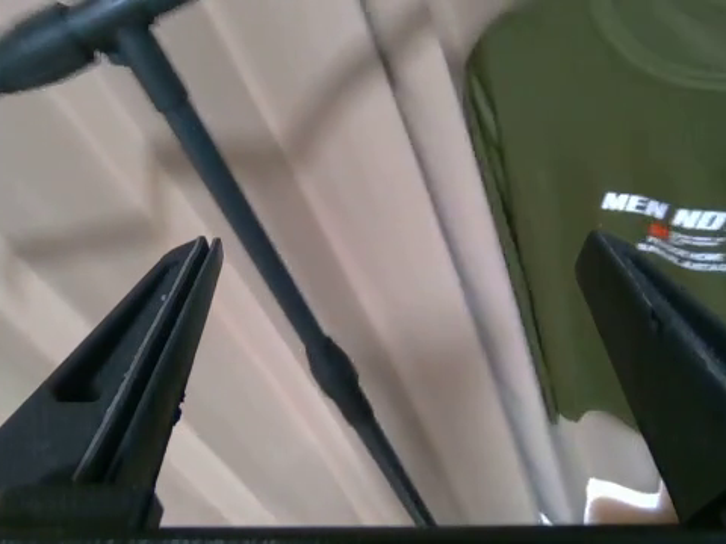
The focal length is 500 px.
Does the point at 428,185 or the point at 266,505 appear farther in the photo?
the point at 266,505

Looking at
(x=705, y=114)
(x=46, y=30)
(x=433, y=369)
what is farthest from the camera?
(x=433, y=369)

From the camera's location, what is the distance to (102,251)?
529 mm

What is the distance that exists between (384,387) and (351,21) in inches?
20.20

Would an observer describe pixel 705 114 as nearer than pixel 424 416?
Yes

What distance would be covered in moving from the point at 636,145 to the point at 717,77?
3.68 inches

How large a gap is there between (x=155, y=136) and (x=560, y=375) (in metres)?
0.673

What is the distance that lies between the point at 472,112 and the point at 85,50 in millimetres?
402

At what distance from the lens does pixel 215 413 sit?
2.326 feet

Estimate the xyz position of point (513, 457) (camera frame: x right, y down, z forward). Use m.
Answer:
(0.287, 0.353, 0.931)

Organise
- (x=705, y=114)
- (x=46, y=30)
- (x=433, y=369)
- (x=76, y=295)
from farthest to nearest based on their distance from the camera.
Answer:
(x=433, y=369), (x=76, y=295), (x=705, y=114), (x=46, y=30)

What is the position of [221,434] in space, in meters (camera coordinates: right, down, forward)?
(-0.212, 0.244, 0.737)

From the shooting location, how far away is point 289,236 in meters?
0.566

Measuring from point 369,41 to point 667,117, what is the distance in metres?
0.288

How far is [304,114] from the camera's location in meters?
0.502

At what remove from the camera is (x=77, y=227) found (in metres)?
0.508

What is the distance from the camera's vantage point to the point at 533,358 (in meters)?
0.775

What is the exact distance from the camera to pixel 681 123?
44.9cm

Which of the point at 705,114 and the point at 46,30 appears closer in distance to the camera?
the point at 46,30

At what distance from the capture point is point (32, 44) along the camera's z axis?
258 millimetres

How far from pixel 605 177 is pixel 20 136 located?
1.926 feet

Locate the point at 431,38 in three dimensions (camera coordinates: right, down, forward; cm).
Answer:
(6.7, -22.6, 47.4)

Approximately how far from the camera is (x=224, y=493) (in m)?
0.819
